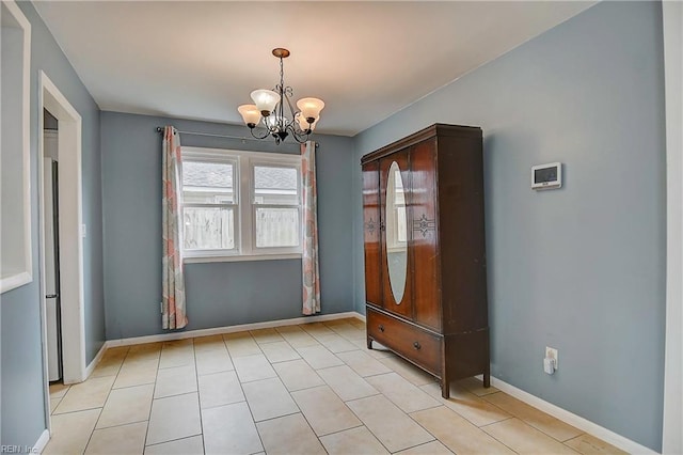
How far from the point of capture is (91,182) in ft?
11.3

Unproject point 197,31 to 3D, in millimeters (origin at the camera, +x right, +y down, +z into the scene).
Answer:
(-927, -1264, 2342)

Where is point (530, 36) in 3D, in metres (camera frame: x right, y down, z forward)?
(1.29, -1.30, 2.47)

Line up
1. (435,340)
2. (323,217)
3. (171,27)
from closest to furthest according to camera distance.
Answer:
(171,27) < (435,340) < (323,217)

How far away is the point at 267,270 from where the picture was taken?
4602 millimetres

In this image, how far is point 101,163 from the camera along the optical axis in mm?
3885

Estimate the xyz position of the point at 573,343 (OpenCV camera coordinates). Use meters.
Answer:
(1.44, 0.72, 2.26)

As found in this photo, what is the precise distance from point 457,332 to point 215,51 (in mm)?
2705

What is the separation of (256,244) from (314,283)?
889 mm

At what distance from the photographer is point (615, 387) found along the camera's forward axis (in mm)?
2033

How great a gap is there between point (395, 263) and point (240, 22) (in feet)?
7.21

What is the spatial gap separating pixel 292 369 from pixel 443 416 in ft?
4.51

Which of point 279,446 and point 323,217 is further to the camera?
point 323,217

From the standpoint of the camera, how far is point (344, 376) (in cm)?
303

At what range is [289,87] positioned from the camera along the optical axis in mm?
3279

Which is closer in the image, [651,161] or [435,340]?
[651,161]

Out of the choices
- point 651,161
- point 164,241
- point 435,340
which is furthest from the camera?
point 164,241

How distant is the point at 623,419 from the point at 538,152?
1.64 m

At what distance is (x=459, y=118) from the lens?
316cm

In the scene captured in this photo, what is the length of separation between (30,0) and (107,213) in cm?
234

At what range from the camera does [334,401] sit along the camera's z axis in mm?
2600

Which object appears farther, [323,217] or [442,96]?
[323,217]

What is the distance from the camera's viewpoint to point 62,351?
2.96 metres
